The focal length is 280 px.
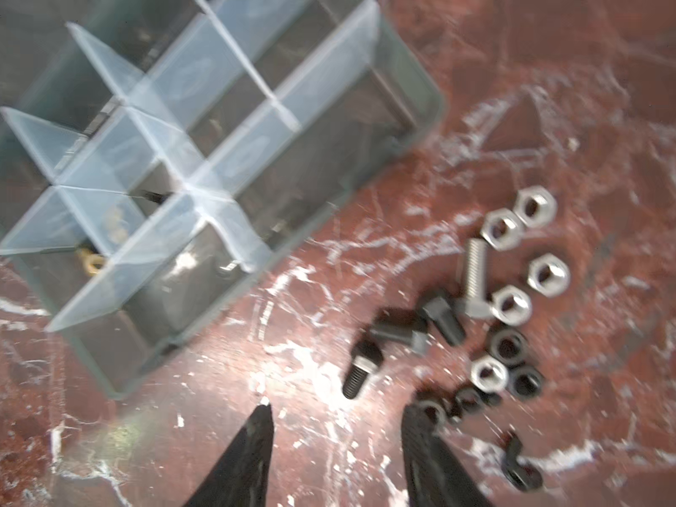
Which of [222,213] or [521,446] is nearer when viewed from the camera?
[222,213]

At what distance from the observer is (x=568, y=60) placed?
195mm

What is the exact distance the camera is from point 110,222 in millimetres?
207

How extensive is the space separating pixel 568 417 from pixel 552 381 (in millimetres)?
28

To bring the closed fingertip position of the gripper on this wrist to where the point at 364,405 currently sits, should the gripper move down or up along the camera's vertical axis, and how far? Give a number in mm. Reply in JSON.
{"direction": "down", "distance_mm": 65}

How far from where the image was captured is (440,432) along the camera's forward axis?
8.87 inches

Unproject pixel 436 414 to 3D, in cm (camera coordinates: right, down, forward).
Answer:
(7.4, 11.4, 21.6)

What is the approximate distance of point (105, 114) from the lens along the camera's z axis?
0.788ft

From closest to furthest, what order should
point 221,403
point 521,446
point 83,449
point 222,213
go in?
point 222,213 < point 521,446 < point 221,403 < point 83,449

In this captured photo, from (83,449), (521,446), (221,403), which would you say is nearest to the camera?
(521,446)

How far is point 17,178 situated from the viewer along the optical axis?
236mm

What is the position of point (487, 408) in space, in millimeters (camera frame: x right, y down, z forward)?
(114, 112, 220)

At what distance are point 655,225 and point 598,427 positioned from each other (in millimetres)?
139

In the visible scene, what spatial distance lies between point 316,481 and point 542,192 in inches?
10.79

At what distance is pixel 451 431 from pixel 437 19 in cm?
28.7

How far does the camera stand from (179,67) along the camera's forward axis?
18.0 centimetres

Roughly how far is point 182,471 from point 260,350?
0.452 ft

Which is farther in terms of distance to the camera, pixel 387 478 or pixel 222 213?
pixel 387 478

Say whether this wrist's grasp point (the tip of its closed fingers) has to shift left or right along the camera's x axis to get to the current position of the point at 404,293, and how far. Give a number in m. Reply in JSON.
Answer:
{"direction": "right", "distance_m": 0.053}

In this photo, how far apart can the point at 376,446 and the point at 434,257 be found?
0.497 ft

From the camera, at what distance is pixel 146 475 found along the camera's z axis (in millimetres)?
266

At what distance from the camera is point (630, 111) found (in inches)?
7.58

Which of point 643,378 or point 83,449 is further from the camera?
point 83,449

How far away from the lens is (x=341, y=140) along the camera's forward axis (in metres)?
0.22

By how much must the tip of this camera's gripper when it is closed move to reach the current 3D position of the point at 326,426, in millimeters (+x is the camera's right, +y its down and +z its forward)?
(-8, 85, 144)

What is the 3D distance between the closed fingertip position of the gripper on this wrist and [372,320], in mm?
135

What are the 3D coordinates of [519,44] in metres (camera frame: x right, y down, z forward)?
(0.124, -0.134, 0.198)
